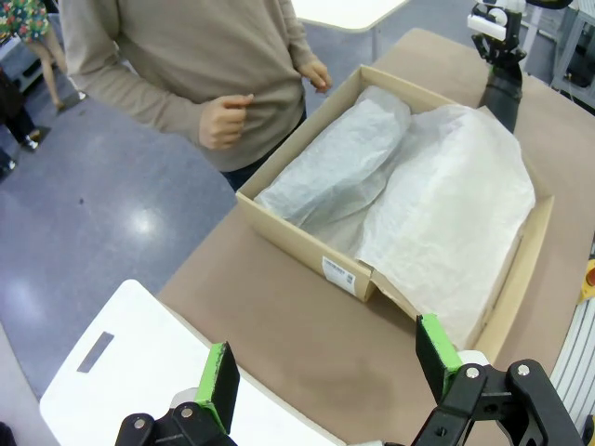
(1) Point x=164, y=344 is how far from the camera, in metres?
Solution: approx. 0.47m
(2) How far is point x=99, y=282 from where the picture was taken, in metres?
Solution: approx. 1.65m
(3) For the log: distance between point x=211, y=262 and point x=84, y=180, in metres?
Solution: approx. 2.03m
(4) How much more depth does point x=84, y=180 have than point x=372, y=114, in metres?
Solution: approx. 1.53m
